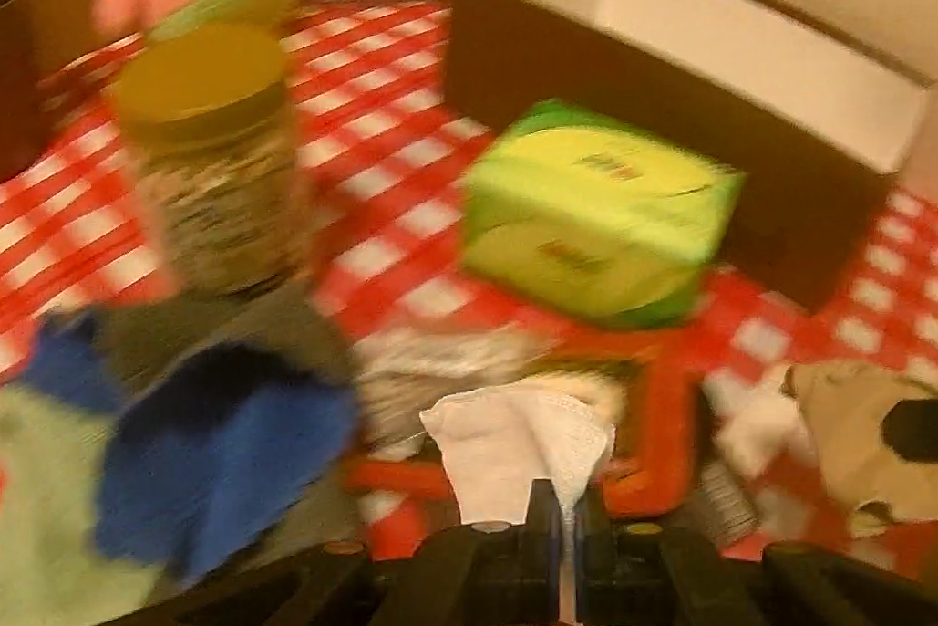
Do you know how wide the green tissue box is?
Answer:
13.2 cm
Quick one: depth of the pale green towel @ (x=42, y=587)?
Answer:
20.2 cm
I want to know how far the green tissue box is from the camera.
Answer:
33.5 cm
